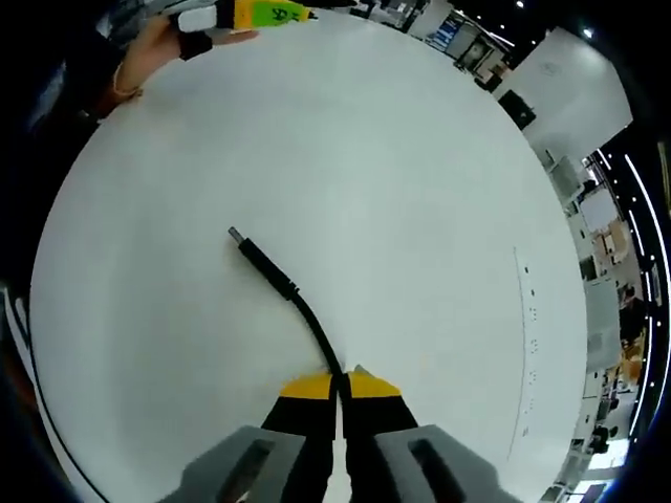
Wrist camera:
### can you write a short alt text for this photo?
a gripper with yellow-tipped fingers holds a black cable over a white table in a large indoor room.

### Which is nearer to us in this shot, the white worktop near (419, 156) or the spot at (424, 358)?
The spot at (424, 358) is nearer the lens.

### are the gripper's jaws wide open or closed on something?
they're closed on something.

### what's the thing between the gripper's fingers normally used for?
connecting or charging devices

